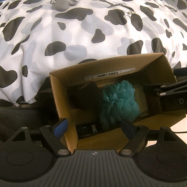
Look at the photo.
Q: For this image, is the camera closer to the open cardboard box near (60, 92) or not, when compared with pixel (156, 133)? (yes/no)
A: No
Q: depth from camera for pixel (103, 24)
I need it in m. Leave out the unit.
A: 0.231
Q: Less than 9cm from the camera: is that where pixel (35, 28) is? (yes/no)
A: No
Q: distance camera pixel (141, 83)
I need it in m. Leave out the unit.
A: 0.321
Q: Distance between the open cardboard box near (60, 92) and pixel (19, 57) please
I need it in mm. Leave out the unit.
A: 128
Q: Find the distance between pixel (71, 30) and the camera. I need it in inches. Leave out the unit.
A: 8.4
